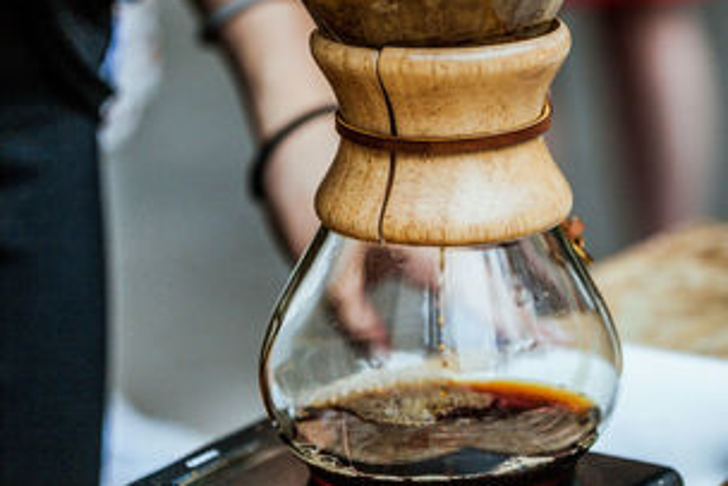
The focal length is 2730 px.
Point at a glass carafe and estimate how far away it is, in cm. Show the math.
Location: (439, 369)
Edge pixels: (262, 374), (616, 365)
Size in pixels = √((616 - 262)² + (374 - 365)²) = 354 px
True size ≈ 13.0 cm
Depth = focal length × true size / size in pixels = 2730 × 13.0 / 354 = 100.3 cm
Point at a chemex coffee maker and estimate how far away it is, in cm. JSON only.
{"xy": [439, 226], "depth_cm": 96.7}
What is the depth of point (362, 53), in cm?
96.6
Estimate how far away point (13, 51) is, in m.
1.30
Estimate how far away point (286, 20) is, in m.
1.36
